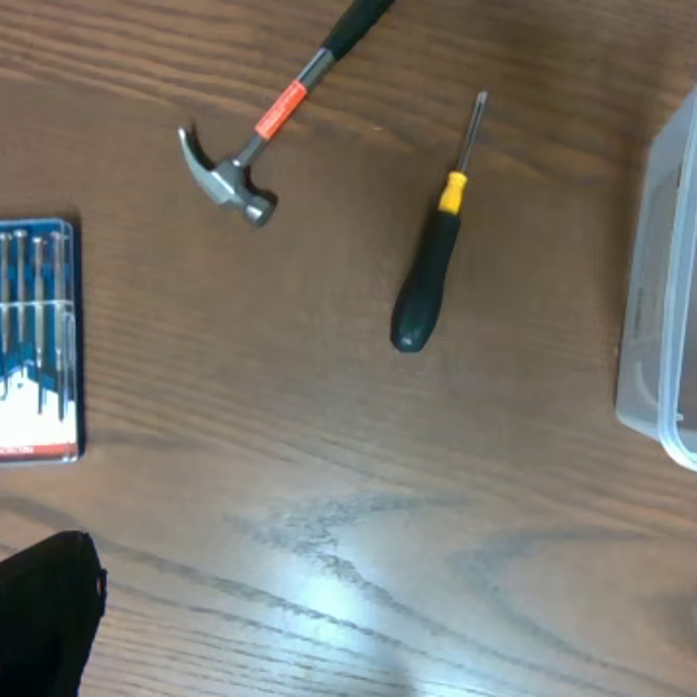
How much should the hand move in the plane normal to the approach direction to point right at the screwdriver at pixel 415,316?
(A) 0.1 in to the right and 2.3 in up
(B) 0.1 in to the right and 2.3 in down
B
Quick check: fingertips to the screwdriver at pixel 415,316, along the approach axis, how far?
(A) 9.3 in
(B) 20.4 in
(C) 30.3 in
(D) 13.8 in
A
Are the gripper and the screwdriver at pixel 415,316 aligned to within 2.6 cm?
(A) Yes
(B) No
B
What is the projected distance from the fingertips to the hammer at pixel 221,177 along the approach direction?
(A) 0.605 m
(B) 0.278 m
B
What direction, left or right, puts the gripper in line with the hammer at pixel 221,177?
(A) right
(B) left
B
